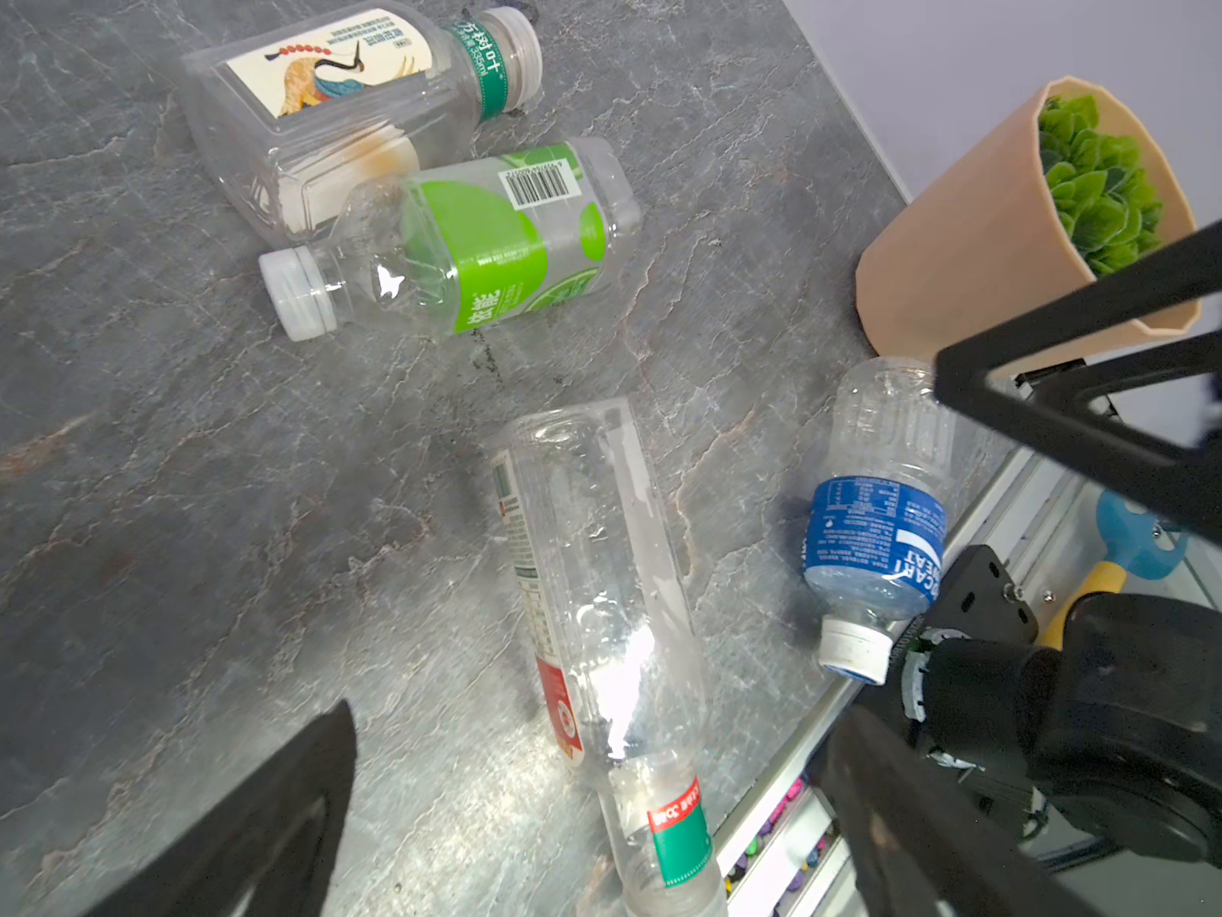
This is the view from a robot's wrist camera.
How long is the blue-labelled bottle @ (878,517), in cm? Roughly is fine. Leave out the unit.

16

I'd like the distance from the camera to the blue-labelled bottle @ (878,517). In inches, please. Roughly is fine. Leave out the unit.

10

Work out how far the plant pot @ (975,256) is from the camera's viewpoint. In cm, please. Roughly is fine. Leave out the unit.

27

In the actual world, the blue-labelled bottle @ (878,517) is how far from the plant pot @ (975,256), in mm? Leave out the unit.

140

